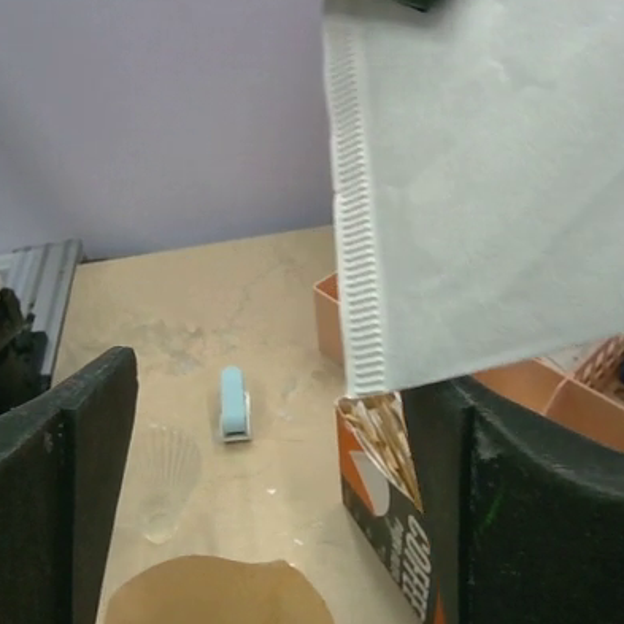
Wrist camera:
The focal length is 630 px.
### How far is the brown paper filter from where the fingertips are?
16.6 centimeters.

